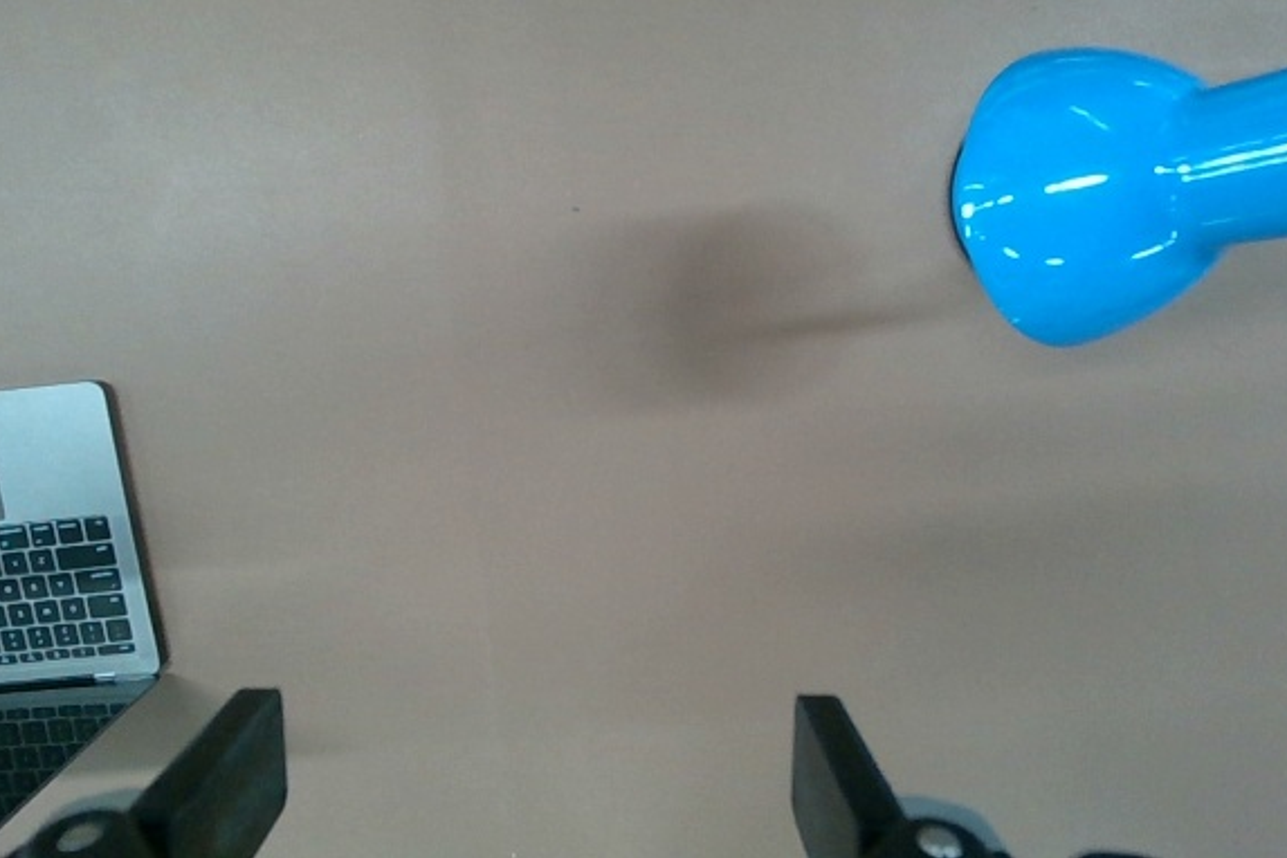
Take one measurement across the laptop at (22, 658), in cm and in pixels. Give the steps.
Real size ≈ 26.4 cm
Opposite edges: (22, 389), (22, 807)
Apparent size = 807 - 389 = 418 px
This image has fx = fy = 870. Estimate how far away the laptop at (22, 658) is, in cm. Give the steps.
Distance from the camera = focal length · real size / apparent size = 870 · 26.4 / 418 = 54.9 cm
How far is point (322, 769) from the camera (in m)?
0.627
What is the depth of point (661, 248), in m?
0.564
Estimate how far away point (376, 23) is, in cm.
54.5
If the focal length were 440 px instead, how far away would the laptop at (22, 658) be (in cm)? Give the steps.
Distance from the camera = focal length · real size / apparent size = 440 · 26.4 / 418 = 27.8 cm
